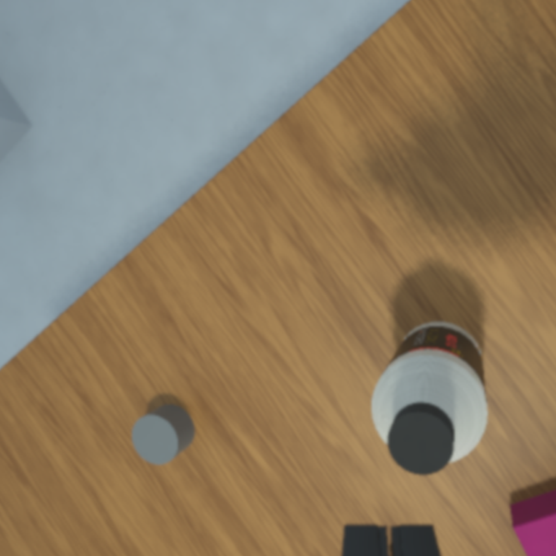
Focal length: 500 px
Question for the scene: gripper goes 0.13 m ahead in its facing direction — is the cylinder still beyond it?
[A] No
[B] Yes
B
What two moves in the plane perpendicular to the gripper's axis would put the TCP in line with the point at column 428, row 202?
[A] left: 0.042 m, up: 0.038 m
[B] left: 0.042 m, down: 0.038 m
[C] right: 0.042 m, up: 0.038 m
[D] right: 0.042 m, down: 0.038 m
C
Relative to my fingertips, how far to the side is the bottle?
[A] left: 0.028 m
[B] right: 0.028 m
B
side-to-side offset of the cylinder from fingertips
[A] right: 0.156 m
[B] left: 0.156 m
B
